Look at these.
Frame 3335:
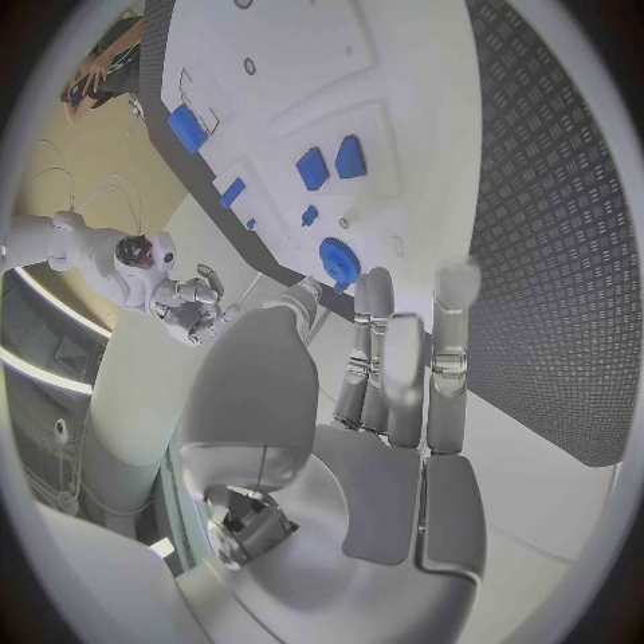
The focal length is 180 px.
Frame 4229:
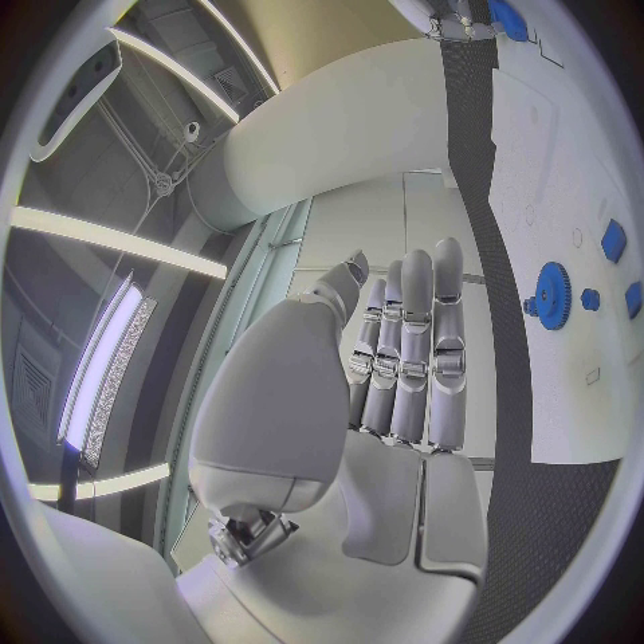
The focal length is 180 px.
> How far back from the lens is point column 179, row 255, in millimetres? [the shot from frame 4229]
Approx. 1017 mm
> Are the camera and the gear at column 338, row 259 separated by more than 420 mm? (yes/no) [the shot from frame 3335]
No
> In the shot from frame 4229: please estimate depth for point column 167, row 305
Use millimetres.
Approx. 1273 mm
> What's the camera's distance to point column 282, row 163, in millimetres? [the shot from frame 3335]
Approx. 158 mm
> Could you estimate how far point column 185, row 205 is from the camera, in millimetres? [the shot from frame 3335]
Approx. 1427 mm
